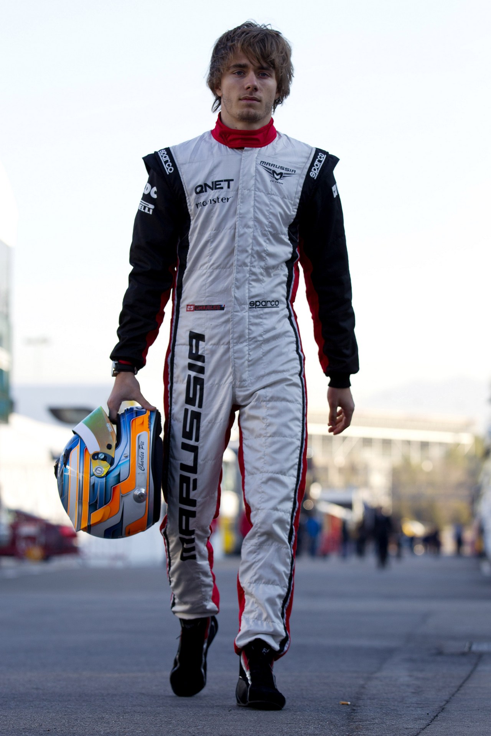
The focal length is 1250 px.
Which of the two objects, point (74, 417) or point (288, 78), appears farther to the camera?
point (74, 417)

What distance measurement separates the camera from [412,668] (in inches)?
223

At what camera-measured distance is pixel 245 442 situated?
4.05 meters

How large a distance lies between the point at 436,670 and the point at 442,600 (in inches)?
314

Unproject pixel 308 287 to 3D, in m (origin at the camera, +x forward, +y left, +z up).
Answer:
(4.30, -0.22, 0.28)

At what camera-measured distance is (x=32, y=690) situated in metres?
4.52

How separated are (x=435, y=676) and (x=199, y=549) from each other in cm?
159

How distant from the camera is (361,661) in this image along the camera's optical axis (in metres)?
5.96

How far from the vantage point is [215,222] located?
4.13m

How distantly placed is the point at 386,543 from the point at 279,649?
26.6 m

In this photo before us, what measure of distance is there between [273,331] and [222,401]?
283mm

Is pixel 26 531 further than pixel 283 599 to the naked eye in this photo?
Yes

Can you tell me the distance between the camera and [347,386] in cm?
424

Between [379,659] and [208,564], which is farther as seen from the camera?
[379,659]

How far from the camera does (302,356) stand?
13.6 feet

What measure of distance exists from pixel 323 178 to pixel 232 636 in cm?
403

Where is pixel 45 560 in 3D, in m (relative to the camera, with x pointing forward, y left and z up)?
(29.00, 4.65, -4.47)

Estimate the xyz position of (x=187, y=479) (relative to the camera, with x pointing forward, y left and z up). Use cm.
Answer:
(409, 19, -37)

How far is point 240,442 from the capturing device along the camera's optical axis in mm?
4113

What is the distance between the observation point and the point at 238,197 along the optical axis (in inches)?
162

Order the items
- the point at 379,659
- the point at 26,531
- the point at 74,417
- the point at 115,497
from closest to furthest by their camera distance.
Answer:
the point at 115,497 < the point at 379,659 < the point at 26,531 < the point at 74,417

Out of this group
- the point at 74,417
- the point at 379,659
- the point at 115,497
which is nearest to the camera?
the point at 115,497

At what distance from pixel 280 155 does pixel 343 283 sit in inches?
18.8
